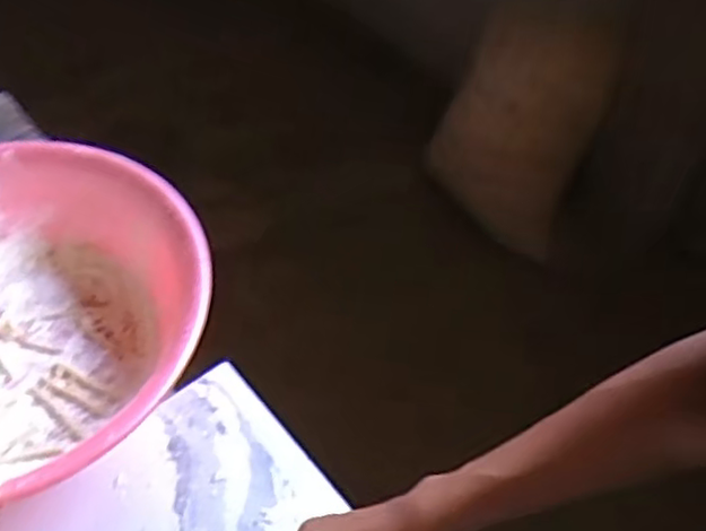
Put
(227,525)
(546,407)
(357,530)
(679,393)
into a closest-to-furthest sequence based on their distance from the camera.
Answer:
(679,393) < (357,530) < (227,525) < (546,407)

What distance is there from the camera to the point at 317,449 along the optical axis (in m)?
2.340

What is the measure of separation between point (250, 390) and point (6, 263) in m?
0.332

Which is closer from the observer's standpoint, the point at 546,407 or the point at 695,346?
the point at 695,346

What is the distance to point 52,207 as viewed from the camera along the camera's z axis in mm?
839

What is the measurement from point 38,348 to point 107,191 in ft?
0.609

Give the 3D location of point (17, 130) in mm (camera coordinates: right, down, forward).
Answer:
(-464, -186, 1004)

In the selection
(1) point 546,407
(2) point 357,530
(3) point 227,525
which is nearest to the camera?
(2) point 357,530

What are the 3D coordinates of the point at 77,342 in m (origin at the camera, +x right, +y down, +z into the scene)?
(-0.292, 0.082, 0.773)

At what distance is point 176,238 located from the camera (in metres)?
0.750

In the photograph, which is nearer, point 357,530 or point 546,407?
point 357,530

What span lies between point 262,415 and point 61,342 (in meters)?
0.236

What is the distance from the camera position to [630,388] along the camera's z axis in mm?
450

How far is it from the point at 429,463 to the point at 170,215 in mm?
1867

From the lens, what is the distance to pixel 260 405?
0.732 metres

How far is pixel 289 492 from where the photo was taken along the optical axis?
68.0 centimetres

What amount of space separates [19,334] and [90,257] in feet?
0.399

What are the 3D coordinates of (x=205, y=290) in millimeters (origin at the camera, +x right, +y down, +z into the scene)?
(-140, 24, 690)

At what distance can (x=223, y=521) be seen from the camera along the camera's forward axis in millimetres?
656

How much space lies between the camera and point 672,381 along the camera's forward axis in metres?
0.441

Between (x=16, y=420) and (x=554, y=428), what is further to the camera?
(x=16, y=420)

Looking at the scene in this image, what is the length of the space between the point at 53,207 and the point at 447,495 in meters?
0.582

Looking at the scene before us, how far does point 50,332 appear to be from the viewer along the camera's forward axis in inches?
31.03
